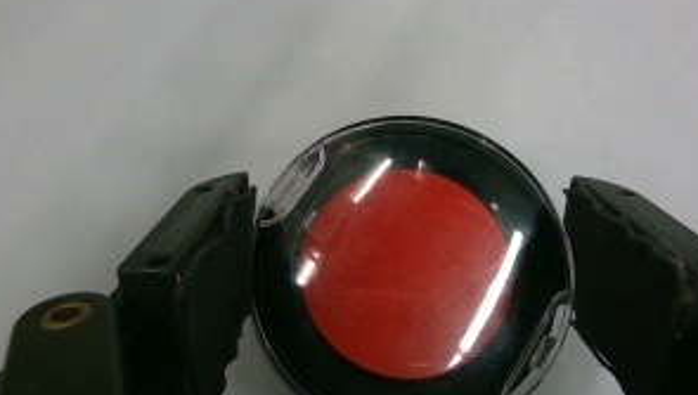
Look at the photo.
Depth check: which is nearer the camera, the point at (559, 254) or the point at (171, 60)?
the point at (559, 254)
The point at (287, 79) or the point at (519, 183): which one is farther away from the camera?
the point at (287, 79)
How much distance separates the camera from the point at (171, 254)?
about 2.7in
